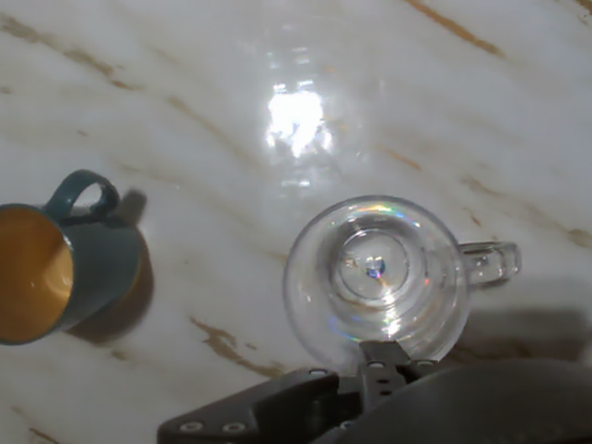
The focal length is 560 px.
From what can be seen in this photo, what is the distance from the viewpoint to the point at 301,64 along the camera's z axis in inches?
16.03

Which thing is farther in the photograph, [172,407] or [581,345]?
[172,407]

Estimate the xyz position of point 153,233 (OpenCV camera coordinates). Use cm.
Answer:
(-10.9, 0.9, 42.4)

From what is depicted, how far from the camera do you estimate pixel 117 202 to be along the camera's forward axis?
40.0 centimetres

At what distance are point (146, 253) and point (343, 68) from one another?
0.202 metres

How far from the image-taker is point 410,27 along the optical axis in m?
0.397

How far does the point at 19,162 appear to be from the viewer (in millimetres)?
437

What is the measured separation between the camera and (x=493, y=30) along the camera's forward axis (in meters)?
0.389

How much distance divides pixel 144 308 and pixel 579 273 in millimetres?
313

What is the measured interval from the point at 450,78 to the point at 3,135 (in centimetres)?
34.3

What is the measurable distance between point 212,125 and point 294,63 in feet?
0.247

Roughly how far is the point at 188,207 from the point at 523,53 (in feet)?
0.859

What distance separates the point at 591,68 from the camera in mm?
382

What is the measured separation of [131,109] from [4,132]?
0.106m

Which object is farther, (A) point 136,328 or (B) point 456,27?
(A) point 136,328

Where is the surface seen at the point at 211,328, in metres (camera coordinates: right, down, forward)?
(-0.064, 0.081, 0.420)

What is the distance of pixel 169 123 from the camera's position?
0.421 metres

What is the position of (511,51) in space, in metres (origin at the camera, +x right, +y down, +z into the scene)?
(0.148, -0.118, 0.388)

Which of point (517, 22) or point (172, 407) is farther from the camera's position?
point (172, 407)

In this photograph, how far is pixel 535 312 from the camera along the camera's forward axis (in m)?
0.390

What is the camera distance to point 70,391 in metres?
0.436
